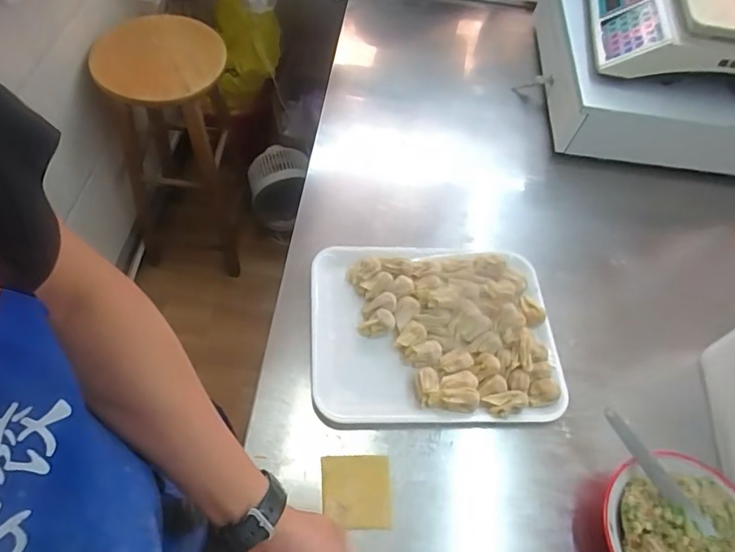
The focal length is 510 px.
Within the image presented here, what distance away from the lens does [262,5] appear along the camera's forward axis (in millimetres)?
1155

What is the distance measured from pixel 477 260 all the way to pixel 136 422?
0.526 meters

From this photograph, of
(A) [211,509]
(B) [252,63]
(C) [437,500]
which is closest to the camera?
(A) [211,509]

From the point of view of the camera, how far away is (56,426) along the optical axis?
0.275 metres

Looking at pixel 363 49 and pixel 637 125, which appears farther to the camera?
pixel 363 49

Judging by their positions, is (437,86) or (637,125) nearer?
(637,125)

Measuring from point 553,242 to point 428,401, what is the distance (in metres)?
0.332

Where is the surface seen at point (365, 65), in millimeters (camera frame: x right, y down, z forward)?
(-7, -525, 1274)

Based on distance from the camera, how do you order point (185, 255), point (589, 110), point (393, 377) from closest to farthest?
point (393, 377) < point (589, 110) < point (185, 255)

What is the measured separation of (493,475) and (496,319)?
0.194 meters

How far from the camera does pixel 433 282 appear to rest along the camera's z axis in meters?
0.730

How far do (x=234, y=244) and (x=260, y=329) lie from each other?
0.286m

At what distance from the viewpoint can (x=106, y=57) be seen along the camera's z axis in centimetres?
104.2

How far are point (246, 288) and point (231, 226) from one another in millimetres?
205

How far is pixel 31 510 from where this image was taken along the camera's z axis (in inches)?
10.17

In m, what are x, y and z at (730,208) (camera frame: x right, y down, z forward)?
(0.622, -0.117, 0.928)

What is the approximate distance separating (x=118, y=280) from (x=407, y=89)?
1.037 m

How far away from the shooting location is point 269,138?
1589 millimetres

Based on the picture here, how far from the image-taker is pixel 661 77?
0.812 meters

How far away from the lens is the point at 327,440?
2.031 ft

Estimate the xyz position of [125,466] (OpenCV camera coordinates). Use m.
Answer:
(-0.176, 0.139, 0.357)

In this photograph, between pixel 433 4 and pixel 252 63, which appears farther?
pixel 252 63

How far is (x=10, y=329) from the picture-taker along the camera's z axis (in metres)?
0.248
